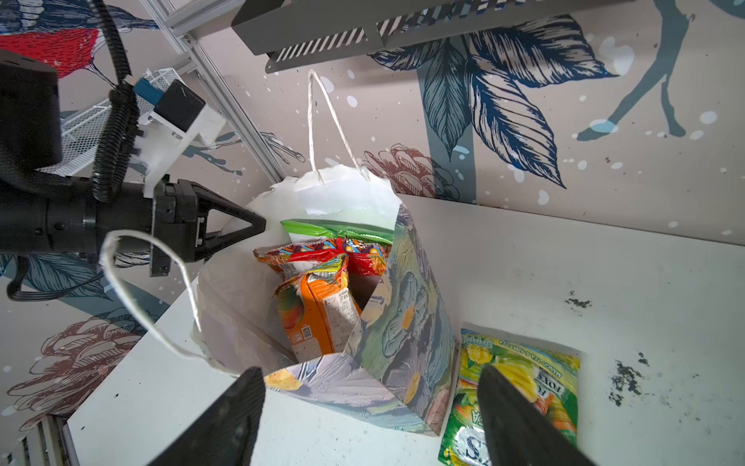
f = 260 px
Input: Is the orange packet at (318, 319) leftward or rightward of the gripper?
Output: left
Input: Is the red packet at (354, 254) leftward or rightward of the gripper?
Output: left
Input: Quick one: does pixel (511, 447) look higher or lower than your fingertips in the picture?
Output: Lower.
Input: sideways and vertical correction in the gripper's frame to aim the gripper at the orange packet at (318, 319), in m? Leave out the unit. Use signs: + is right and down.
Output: -0.056, 0.112
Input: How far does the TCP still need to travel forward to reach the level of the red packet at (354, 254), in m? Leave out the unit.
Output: 0.169
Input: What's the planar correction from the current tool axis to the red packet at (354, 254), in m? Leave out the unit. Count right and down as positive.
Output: -0.018, 0.054
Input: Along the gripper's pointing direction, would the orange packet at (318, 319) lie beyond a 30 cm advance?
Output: No.
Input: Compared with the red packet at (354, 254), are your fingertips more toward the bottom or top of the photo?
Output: Bottom.
